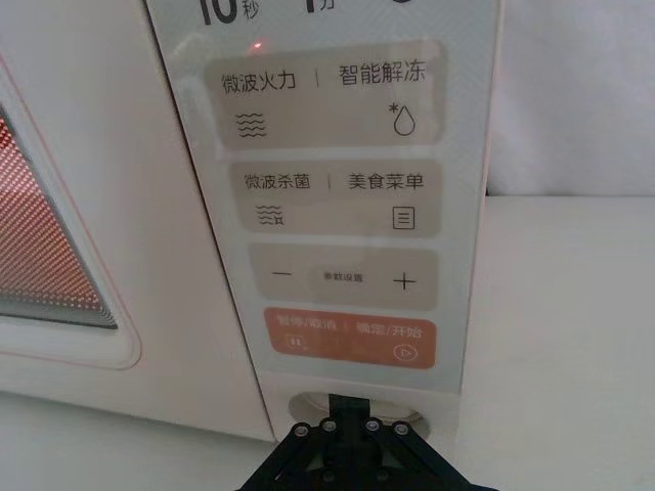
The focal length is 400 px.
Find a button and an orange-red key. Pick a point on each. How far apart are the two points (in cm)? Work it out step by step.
Button: pixel (353, 418), depth ≈ 14.4 cm
Orange-red key: pixel (348, 339), depth ≈ 13.7 cm
Difference in the image plane ≈ 3.0 cm
Depth difference = 14.4 - 13.7 = 0.7 cm
Distance = sqrt(difference in the image plane^2 + depth difference^2) = sqrt(3.0^2 + 0.7^2) = 3.1 cm
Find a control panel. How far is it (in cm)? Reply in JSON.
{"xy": [338, 205], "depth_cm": 11.0}
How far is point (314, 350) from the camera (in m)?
0.145
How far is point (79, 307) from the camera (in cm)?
17.5
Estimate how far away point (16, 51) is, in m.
0.110
